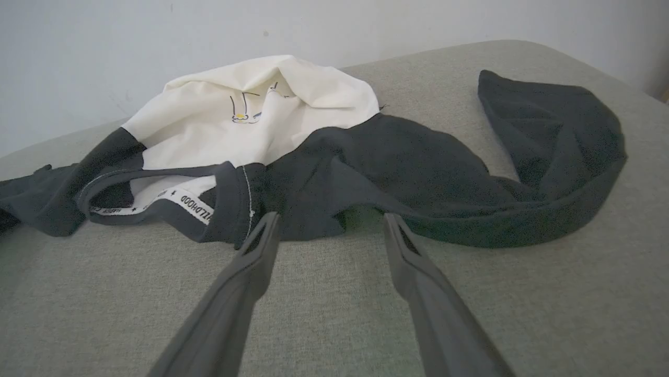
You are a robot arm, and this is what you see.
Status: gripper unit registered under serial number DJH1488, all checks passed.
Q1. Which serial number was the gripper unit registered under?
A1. DJH1488

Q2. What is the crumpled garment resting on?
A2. It is lying on a grey fabric-covered surface.

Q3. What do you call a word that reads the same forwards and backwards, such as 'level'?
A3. It is called a palindrome.

Q4. Can you measure point 436,220 to the pale wall located at 156,31 (inches)? Digits only.
A4. 23.7

Q5. Check whether point 256,193 lies at a greater depth than point 524,24. Return a boolean.
A5. false

Q6. Checking: how far is point 436,220 from my camera right now (inches)? Digits only.
A6. 5.7

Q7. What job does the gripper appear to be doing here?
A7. It seems to be getting ready to pick up or straighten out a piece of clothing.

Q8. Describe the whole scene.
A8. A rumpled white and dark long-sleeved top is spread across a grey, cloth-covered surface, with a pale wall behind it. Two grey gripper fingers reach in from the bottom of the view, pointing towards the garment.

Q9. For this image, determine the depth of the pale wall located at 156,31. Give it in inches. Digits only.
A9. 18.7

